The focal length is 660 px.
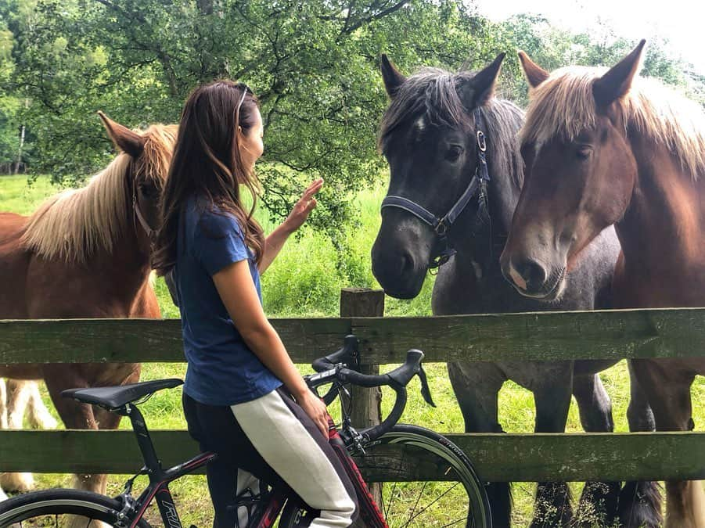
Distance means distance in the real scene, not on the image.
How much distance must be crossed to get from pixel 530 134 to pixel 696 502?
1.84 meters

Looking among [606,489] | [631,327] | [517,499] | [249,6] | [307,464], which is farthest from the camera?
[249,6]

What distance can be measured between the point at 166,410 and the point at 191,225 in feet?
13.8

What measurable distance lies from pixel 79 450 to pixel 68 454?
51 millimetres

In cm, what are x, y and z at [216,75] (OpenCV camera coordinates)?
(-139, -193, 672)

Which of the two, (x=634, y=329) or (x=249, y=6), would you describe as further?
(x=249, y=6)

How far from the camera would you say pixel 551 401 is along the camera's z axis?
9.90 ft

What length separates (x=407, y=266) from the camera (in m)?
2.81

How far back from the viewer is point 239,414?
5.82 ft

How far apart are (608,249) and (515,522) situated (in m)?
1.53

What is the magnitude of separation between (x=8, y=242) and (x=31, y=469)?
1.63 m

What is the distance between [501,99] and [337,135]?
370cm

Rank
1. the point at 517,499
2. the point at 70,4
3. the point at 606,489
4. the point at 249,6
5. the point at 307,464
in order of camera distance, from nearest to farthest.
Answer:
the point at 307,464 → the point at 606,489 → the point at 517,499 → the point at 249,6 → the point at 70,4

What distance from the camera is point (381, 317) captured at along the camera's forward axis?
267 centimetres

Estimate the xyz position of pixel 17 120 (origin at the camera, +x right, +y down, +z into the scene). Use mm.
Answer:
(-3854, -1657, 7566)

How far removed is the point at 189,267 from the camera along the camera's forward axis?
1783 mm

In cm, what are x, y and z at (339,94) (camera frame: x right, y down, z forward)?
(-13, -176, 681)

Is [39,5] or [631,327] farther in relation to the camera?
[39,5]

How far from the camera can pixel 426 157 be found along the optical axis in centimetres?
293

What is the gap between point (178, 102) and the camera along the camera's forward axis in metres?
6.71

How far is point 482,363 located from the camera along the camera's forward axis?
3256mm

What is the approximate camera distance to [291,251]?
34.8 feet

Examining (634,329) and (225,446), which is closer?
(225,446)
